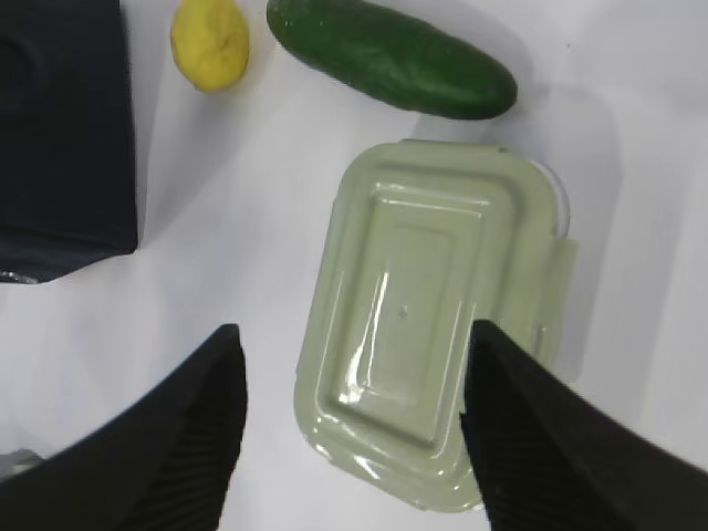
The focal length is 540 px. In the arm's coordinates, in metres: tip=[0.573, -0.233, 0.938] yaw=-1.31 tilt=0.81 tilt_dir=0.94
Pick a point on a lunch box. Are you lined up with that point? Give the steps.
Lunch box: pixel (436, 321)
Going straight down, the gripper lands at: (532, 347)
Offset right in the picture ≈ -0.022 m
Offset up in the picture ≈ 0.011 m
Picture right, in the arm's axes = (cos(yaw), sin(yaw)) = (cos(-1.31), sin(-1.31)) = (0.258, -0.966)
Picture up, in the arm's axes = (-sin(yaw), cos(yaw)) = (0.966, 0.258)
Move = offset right · picture right + offset up · picture up = -0.022 · (0.258, -0.966) + 0.011 · (0.966, 0.258) = (0.005, 0.024) m
New position = tip + move = (0.573, -0.233) + (0.005, 0.024) = (0.578, -0.209) m
Distance to move = √(0.005² + 0.024²) = 0.025 m
Lined up (within 0.02 m)? 0.025 ≥ 0.02, so no
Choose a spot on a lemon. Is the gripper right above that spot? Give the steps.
Lemon: pixel (209, 41)
Going straight down, the gripper lands at: (532, 347)
Offset right in the picture ≈ -0.182 m
Offset up in the picture ≈ 0.194 m
Picture right, in the arm's axes = (cos(yaw), sin(yaw)) = (cos(-1.31), sin(-1.31)) = (0.258, -0.966)
Picture up, in the arm's axes = (-sin(yaw), cos(yaw)) = (0.966, 0.258)
Move = offset right · picture right + offset up · picture up = -0.182 · (0.258, -0.966) + 0.194 · (0.966, 0.258) = (0.140, 0.226) m
New position = tip + move = (0.573, -0.233) + (0.140, 0.226) = (0.713, -0.007) m
Distance to move = √(0.140² + 0.226²) = 0.266 m
Lined up (within 0.02 m)? 0.266 ≥ 0.02, so no
